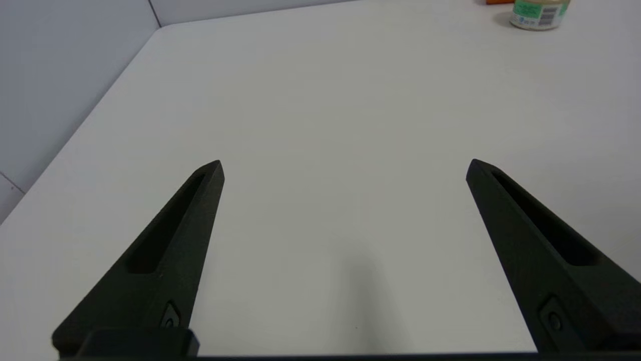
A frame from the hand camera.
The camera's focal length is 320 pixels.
distance camera to the spot at (546, 170): 24 cm
distance camera to the spot at (275, 98): 35 cm
distance camera to the spot at (122, 56): 44 cm
distance camera to the spot at (542, 69): 35 cm
distance camera to the spot at (194, 246): 9 cm
distance camera to the spot at (335, 31): 47 cm
depth reading for the spot at (110, 102): 37 cm
